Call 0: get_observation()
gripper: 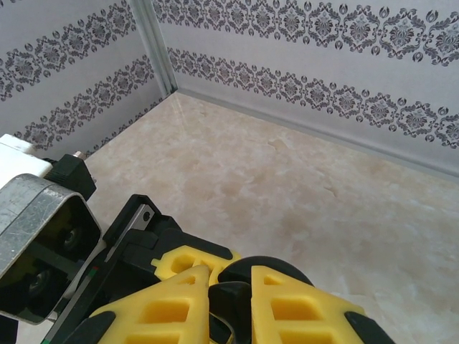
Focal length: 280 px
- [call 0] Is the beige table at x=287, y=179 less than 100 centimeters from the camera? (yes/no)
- Yes
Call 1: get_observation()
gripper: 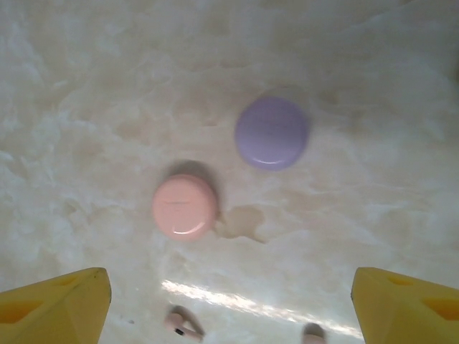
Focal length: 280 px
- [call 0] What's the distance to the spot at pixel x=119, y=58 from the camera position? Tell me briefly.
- Somewhere near 70.4 centimeters.
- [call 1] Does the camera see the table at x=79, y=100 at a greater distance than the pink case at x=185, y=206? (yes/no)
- Yes
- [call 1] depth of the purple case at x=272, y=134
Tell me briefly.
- It's 18.4 centimeters away.
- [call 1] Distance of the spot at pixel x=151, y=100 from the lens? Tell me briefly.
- I'd say 22.2 centimeters.
